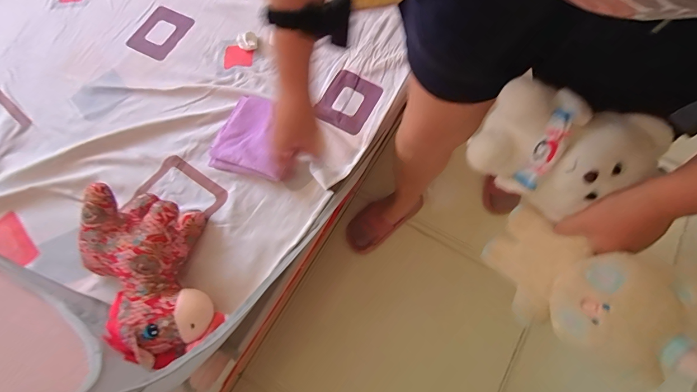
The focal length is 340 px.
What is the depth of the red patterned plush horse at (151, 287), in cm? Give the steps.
Edges: (154, 193), (155, 369)
Physical size ≈ 30.8 cm
Size in pixels = sqrt((155 - 154)^2 + (369 - 193)^2) = 176 px
Distance from the camera = focal length * physical size / size in pixels = 340 * 30.8 / 176 = 59.5 cm
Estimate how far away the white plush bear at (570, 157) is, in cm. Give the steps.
Edges: (486, 113), (658, 174)
Physical size ≈ 23.1 cm
Size in pixels = sqrt((658 - 486)^2 + (174 - 113)^2) = 182 px
Distance from the camera = focal length * physical size / size in pixels = 340 * 23.1 / 182 = 43.2 cm
